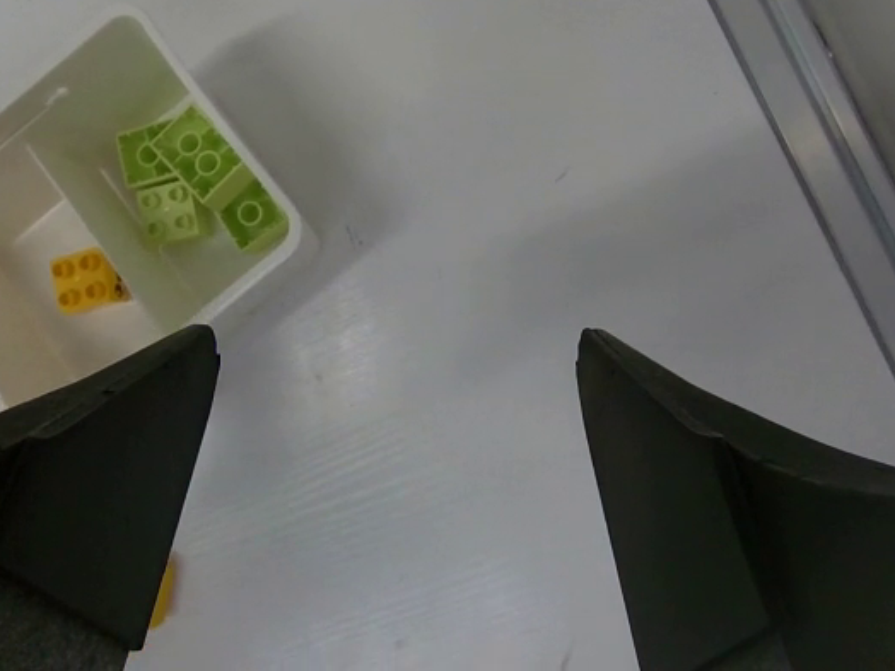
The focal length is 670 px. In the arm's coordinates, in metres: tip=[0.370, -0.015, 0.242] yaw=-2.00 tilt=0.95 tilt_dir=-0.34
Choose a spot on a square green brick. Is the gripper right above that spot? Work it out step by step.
Square green brick: at (190, 145)
Where the gripper would land: (464, 320)
Error right in the picture: about -0.142 m
Error up in the picture: about 0.092 m
Picture right, in the arm's axes = (cos(yaw), sin(yaw)) = (cos(-2.00), sin(-2.00)) = (-0.416, -0.909)
Picture up, in the arm's axes = (-sin(yaw), cos(yaw)) = (0.909, -0.416)
Move = error right * picture right + error up * picture up = -0.142 * (-0.416, -0.909) + 0.092 * (0.909, -0.416) = (0.143, 0.091) m
Goal = tip + move = (0.370, -0.015) + (0.143, 0.091) = (0.513, 0.076) m
Distance to move = sqrt(0.143^2 + 0.091^2) = 0.169 m
Lined up (within 0.02 m)? 0.169 >= 0.02, so no
